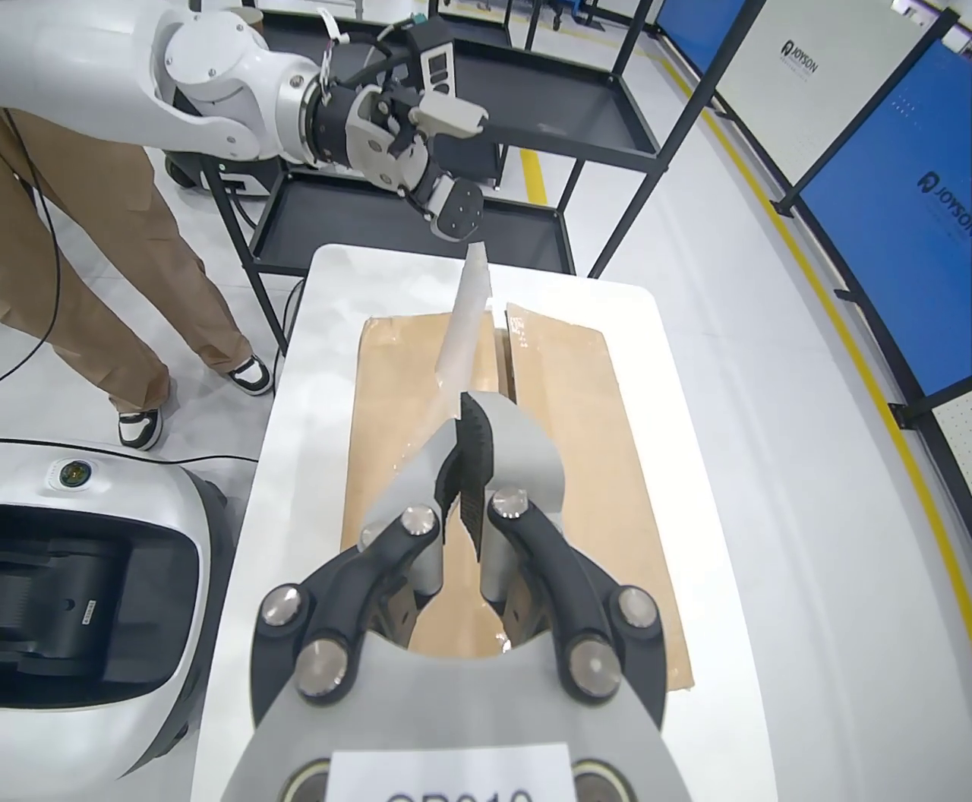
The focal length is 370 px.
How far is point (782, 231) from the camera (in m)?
2.015
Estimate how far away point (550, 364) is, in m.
0.335
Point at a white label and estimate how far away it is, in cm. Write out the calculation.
Pixel: (538, 772)
Endpoints: (329, 772), (572, 772)
Size in the image = 572 - 329 = 243 px
Real size ≈ 3.4 cm
Depth = focal length · real size / size in the image = 370 · 3.4 / 243 = 5.2 cm
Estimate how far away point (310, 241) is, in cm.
82.4
